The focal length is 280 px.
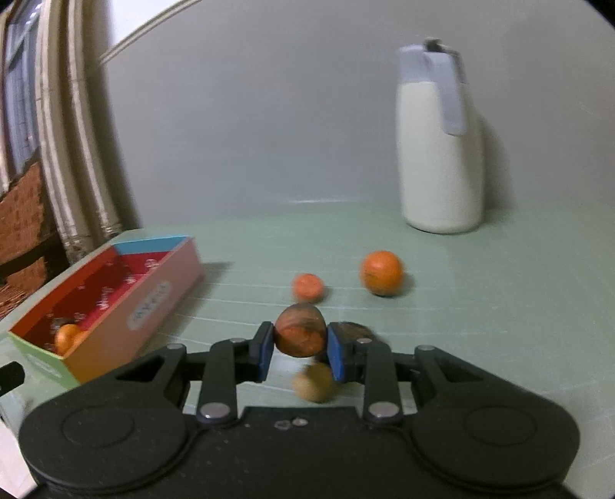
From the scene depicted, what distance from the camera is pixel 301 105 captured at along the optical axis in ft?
1.544

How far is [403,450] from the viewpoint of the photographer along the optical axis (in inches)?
1.71

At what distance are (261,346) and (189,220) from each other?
2.125 ft

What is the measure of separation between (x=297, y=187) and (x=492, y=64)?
1.476ft

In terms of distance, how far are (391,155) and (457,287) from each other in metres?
0.294

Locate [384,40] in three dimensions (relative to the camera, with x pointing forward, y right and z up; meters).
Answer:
(0.365, 0.143, 0.377)

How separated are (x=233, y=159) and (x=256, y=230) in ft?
0.599

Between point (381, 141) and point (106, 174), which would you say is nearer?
point (381, 141)

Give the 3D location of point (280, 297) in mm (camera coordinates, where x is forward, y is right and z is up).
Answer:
(304, -21, -38)

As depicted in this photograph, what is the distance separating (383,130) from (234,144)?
0.301 meters

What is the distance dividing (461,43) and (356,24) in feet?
0.607

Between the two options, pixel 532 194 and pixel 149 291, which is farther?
pixel 532 194

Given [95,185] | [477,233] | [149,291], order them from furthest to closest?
[95,185] → [477,233] → [149,291]

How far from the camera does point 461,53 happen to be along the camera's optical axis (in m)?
0.328

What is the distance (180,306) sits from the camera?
31.3 cm

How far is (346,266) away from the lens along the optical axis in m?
0.338

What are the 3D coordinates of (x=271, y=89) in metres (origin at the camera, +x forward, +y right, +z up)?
(0.471, -0.055, 0.327)

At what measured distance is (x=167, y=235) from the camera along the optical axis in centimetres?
59.9

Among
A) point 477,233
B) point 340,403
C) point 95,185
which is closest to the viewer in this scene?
point 340,403

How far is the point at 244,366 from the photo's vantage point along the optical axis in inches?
3.71

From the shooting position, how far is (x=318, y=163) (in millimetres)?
514

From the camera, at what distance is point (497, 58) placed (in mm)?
304

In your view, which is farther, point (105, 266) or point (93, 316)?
point (105, 266)
